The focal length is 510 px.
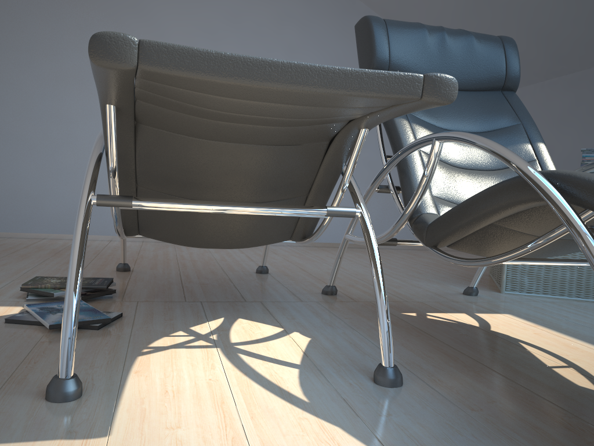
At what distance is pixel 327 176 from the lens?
164 centimetres

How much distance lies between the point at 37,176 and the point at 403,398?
3.72 meters

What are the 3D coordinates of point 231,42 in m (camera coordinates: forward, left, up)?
(4.35, 0.55, 1.52)

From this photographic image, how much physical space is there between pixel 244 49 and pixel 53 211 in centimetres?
205

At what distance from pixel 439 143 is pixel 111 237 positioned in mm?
3339

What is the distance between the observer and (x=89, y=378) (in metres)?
1.22

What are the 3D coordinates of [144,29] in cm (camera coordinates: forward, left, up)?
(416, 124, 157)

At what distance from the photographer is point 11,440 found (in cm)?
91

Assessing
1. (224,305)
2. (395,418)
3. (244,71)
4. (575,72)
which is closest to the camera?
(244,71)

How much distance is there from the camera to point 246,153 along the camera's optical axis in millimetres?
1440

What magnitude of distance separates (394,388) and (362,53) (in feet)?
4.81

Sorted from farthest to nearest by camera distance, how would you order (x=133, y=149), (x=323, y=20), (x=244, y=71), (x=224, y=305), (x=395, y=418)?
(x=323, y=20) > (x=224, y=305) > (x=133, y=149) > (x=395, y=418) > (x=244, y=71)

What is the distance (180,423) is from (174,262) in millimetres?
2234

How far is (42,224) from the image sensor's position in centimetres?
407

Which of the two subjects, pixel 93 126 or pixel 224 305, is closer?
pixel 224 305

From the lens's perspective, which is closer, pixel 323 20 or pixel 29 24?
pixel 29 24

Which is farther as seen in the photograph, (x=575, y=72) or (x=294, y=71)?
(x=575, y=72)

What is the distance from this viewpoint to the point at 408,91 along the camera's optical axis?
90cm

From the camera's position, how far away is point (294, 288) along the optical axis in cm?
253

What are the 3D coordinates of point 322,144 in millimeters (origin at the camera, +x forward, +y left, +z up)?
(1501, -74, 229)

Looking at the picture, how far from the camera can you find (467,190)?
189 centimetres

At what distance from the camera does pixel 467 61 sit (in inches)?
88.8

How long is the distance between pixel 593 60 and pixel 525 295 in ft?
6.68
